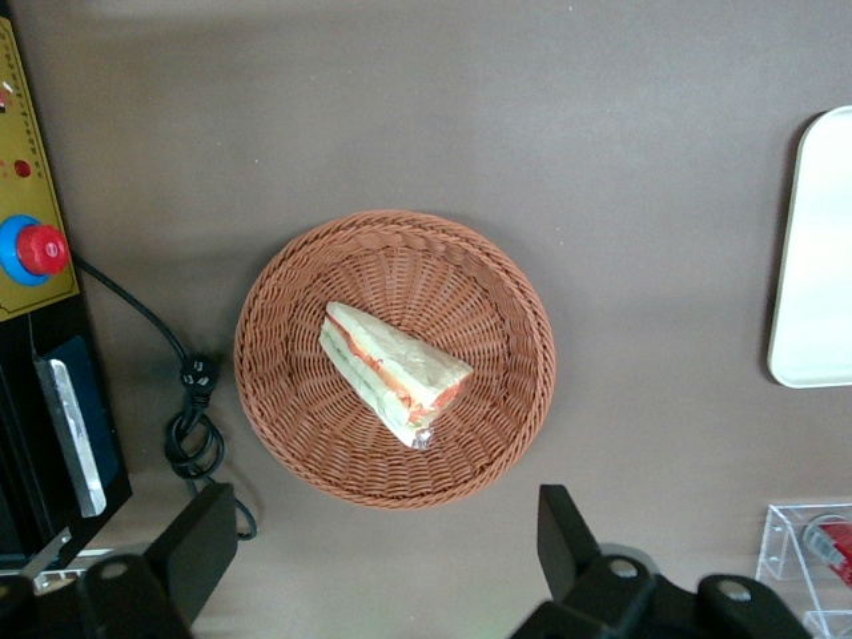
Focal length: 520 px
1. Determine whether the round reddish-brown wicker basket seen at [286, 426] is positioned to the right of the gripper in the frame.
No
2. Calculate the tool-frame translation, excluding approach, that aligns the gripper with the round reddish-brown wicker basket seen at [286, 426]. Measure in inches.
5.1 in left, 4.2 in down
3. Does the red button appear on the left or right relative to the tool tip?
Left
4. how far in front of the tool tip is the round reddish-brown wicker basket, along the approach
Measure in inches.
13.4 in
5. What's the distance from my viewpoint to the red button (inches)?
16.3 in
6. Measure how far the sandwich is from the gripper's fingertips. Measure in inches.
10.5 in
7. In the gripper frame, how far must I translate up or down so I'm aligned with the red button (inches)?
2.9 in up
